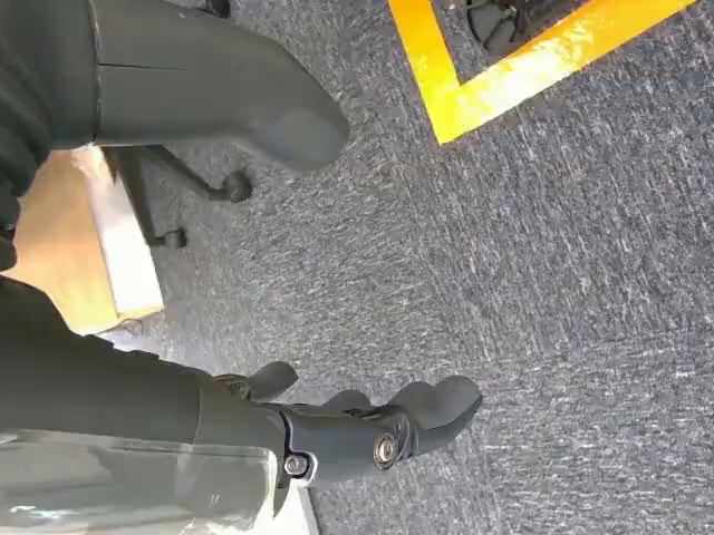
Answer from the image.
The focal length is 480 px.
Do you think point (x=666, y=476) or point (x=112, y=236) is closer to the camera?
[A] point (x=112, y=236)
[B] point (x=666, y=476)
B
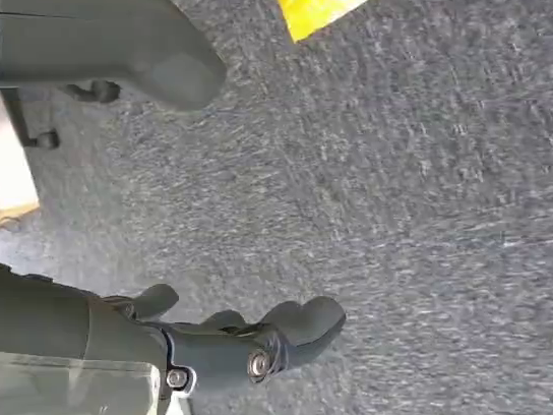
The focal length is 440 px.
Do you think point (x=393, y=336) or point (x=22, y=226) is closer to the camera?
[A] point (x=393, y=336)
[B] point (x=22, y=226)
A
